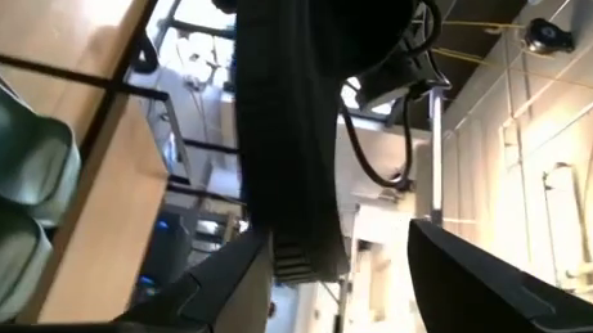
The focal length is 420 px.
Estimate the real-world distance between the spot at pixel x=458, y=197 and the spot at pixel x=548, y=194. Answer: about 126 centimeters
Need to know if the spot at pixel x=552, y=300 is further from the camera than the spot at pixel x=25, y=219. Reply YES or NO. Answer: NO
Depth to the spot at pixel x=548, y=194, please. Answer: about 308 centimeters
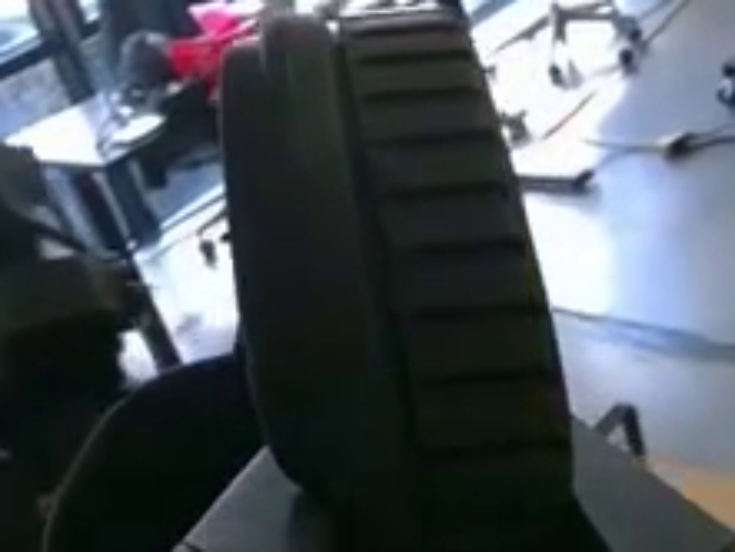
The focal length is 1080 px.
Estimate the real-world distance between the spot at pixel x=104, y=114 and the spot at pixel x=583, y=154. Answer: about 187 centimeters
Need to know if the spot at pixel x=583, y=154 is further from the camera than the spot at pixel x=567, y=251. Reply YES or NO. Answer: YES
Depth to the spot at pixel x=623, y=138, please. Answer: about 417 centimeters
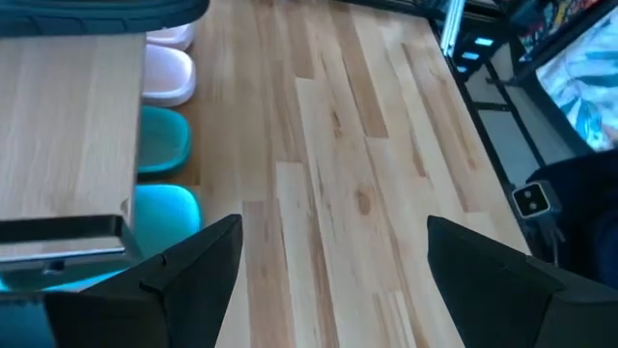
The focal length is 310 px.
Estimate the real-world distance between the spot at pixel x=156, y=129 and the spot at pixel x=347, y=253. Answer: about 25 centimeters
Need to know if the spot at pixel x=90, y=182 is further from the camera than the spot at pixel x=417, y=327. Reply YES or NO. Answer: NO
Depth to the spot at pixel x=491, y=186, please. Answer: about 48 centimeters
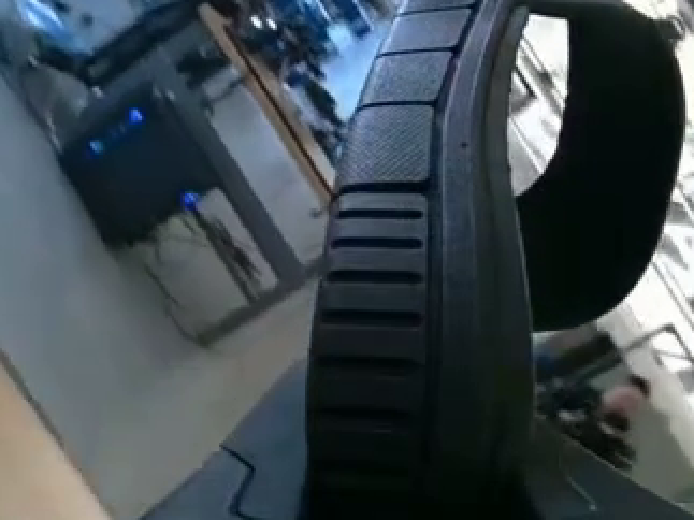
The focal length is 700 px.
Estimate the real-world distance between the spot at pixel x=56, y=123 and the spot at pixel x=480, y=366. Answer: about 371 centimeters
Need to know if the spot at pixel x=56, y=123 is further from the camera than the spot at pixel x=480, y=366. Reply YES or NO. Answer: YES
Depth to the spot at pixel x=145, y=437, please. Answer: about 259 centimeters
